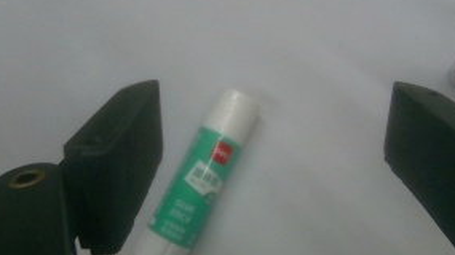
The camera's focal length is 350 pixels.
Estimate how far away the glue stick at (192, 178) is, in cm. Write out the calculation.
Actual size ≈ 2.4 cm
Opposite edges: (178, 170), (218, 192)
Size in pixels = √((218 - 178)² + (192 - 170)²) = 46 px
Depth = focal length · actual size / size in pixels = 350 · 2.4 / 46 = 18.3 cm
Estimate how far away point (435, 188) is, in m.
0.08
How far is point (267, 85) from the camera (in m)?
0.21
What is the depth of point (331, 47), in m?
0.21
